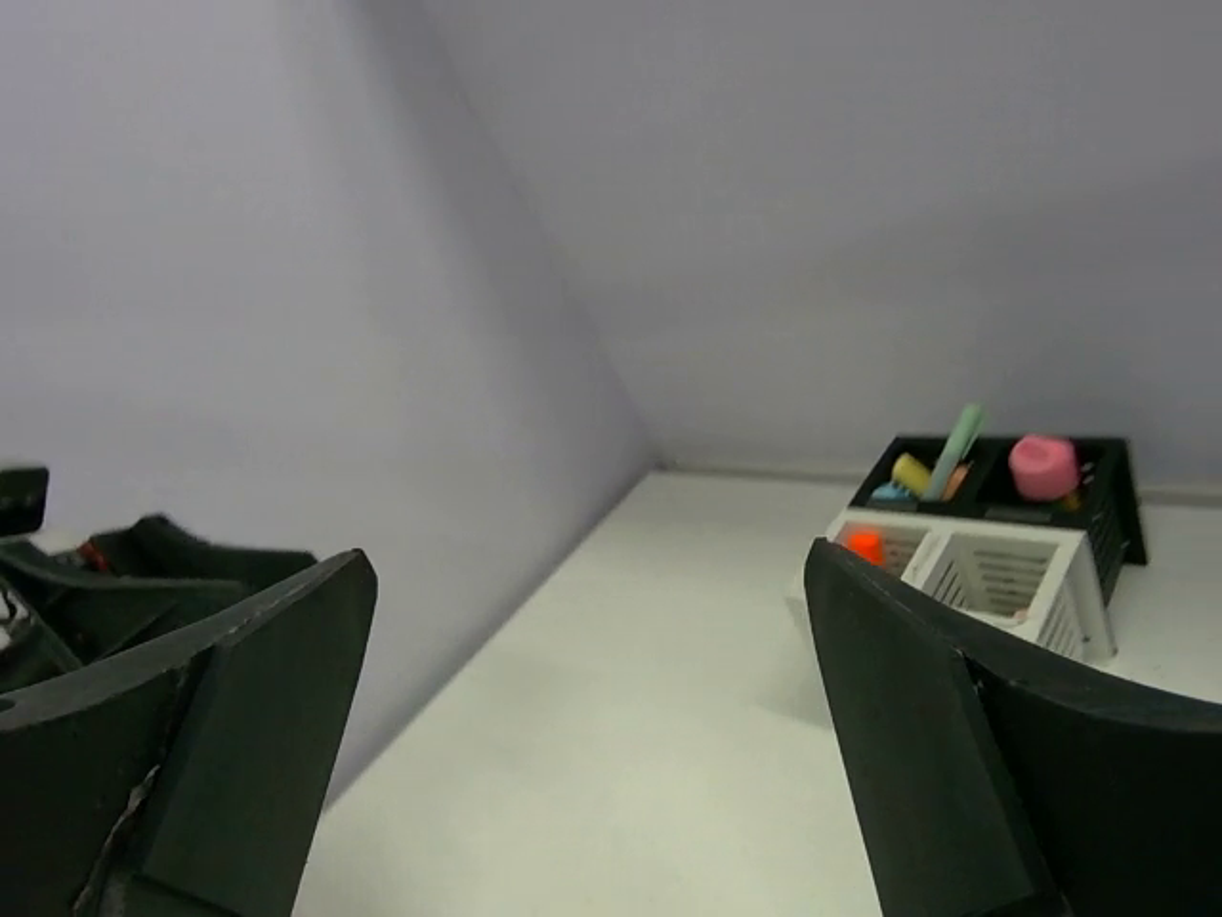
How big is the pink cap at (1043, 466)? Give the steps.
Physical span: about 4.8 cm
Endpoints: (1043, 436), (1043, 501)
Span in pixels = 501 - 436 = 65 px
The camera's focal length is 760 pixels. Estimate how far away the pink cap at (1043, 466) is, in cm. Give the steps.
Depth = focal length * physical span / span in pixels = 760 * 4.8 / 65 = 56.1 cm
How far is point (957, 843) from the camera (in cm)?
8.5
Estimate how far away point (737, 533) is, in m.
0.899
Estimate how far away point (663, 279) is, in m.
0.944
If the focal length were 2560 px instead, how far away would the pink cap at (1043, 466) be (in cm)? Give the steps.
Depth = focal length * physical span / span in pixels = 2560 * 4.8 / 65 = 189.0 cm
